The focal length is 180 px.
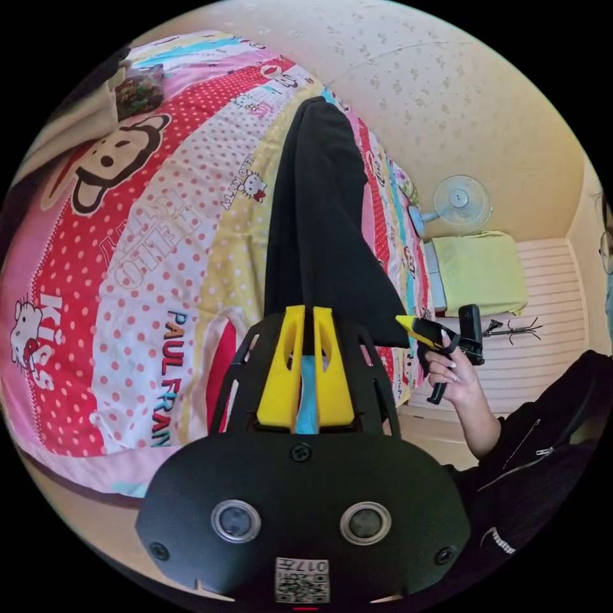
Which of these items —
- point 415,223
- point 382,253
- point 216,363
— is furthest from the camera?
point 415,223

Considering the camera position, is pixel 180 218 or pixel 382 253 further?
pixel 382 253

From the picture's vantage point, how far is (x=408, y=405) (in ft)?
7.626

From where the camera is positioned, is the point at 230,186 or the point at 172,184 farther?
the point at 230,186

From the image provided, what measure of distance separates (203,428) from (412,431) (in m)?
2.379

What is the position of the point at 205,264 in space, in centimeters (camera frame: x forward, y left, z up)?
(18.7, 12.2, 5.7)

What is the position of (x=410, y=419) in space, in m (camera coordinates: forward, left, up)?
(2.018, -1.407, -1.482)

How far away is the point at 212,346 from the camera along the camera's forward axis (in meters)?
0.188

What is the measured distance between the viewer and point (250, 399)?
0.218 ft

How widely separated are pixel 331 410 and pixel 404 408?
3035mm

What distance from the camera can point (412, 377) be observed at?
2.287 feet

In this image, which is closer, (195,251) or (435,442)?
(195,251)

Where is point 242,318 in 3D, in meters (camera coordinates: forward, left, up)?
(0.221, 0.085, -0.008)

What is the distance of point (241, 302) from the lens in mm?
223

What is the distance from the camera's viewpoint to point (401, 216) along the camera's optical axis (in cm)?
90.8

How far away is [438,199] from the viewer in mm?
961

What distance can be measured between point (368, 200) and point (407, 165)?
3.512ft

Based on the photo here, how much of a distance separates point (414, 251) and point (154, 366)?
4.005ft

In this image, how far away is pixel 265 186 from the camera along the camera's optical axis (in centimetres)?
26.2

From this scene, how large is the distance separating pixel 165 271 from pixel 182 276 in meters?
0.021

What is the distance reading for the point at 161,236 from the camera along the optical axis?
0.493ft

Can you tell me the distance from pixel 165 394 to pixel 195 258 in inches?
5.88

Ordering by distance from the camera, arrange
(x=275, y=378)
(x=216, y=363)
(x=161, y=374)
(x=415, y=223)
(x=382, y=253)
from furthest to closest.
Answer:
1. (x=415, y=223)
2. (x=382, y=253)
3. (x=216, y=363)
4. (x=161, y=374)
5. (x=275, y=378)
